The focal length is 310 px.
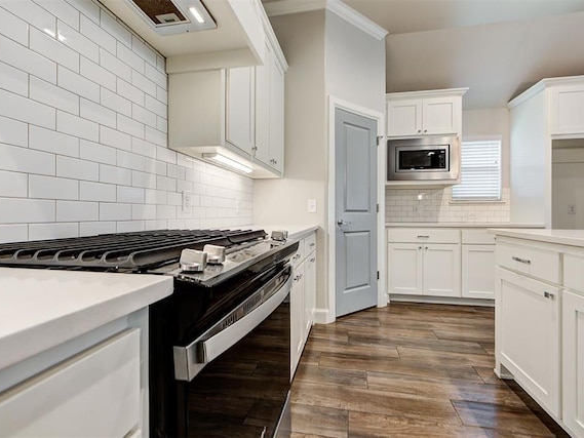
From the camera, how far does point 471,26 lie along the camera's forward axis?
10.1 ft

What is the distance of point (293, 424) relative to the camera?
1.43 meters

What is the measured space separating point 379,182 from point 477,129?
1914 mm

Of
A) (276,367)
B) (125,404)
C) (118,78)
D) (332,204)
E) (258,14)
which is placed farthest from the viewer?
(332,204)

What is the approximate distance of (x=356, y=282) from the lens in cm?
300

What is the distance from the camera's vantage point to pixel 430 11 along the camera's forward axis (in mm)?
2873

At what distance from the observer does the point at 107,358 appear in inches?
16.0

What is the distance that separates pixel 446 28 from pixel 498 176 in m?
1.94

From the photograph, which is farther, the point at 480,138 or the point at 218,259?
the point at 480,138

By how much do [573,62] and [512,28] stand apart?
0.93 m

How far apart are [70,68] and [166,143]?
1.80ft

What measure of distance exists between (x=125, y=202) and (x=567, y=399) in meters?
1.99

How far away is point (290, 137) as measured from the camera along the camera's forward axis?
9.42 ft

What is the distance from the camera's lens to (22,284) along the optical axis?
470mm

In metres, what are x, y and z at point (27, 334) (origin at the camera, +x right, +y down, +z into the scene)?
(-0.24, 0.11, 0.30)

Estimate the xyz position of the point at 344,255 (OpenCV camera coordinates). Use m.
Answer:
(0.50, 0.35, 2.89)

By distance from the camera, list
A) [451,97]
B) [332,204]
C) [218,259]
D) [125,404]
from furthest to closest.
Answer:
[451,97] > [332,204] > [218,259] > [125,404]

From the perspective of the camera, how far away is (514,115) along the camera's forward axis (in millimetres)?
3775

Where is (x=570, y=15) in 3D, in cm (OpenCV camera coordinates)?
(276, -202, 294)

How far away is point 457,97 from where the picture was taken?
3459mm

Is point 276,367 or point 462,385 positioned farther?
point 462,385

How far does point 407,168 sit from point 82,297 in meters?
3.62
